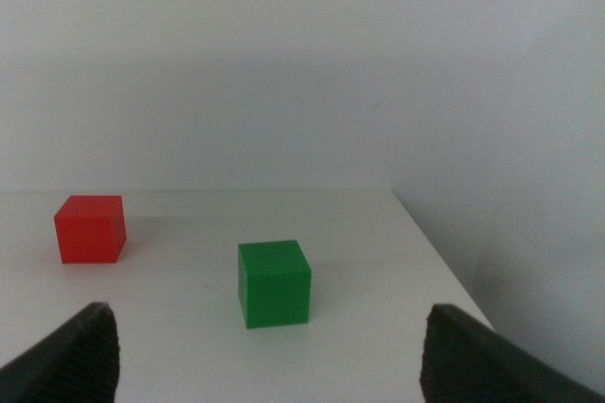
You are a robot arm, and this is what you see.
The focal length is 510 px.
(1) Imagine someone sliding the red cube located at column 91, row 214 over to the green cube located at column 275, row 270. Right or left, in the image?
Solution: right
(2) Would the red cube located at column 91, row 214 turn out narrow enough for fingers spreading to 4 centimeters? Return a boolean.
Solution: false
